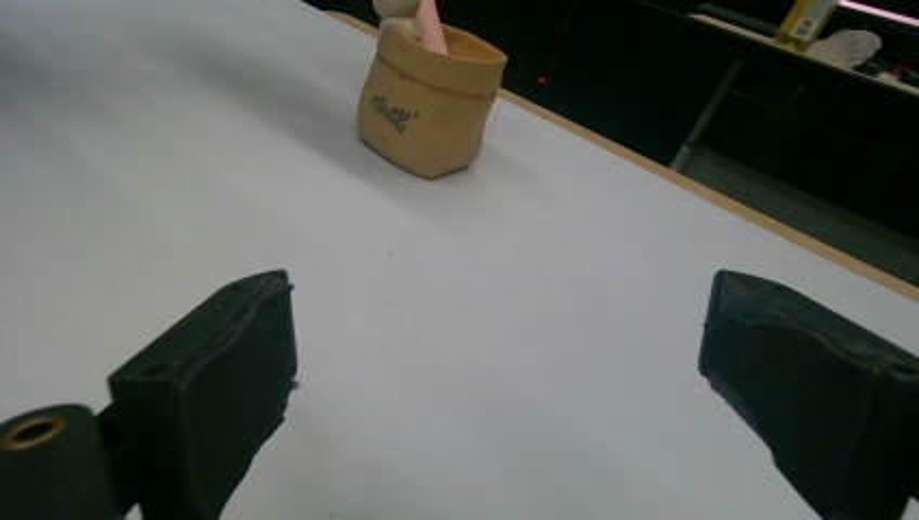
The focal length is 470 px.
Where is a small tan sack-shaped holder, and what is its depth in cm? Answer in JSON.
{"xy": [430, 92], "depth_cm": 26.8}
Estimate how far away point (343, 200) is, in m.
0.257
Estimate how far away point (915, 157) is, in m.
1.290
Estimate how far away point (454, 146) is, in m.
0.292
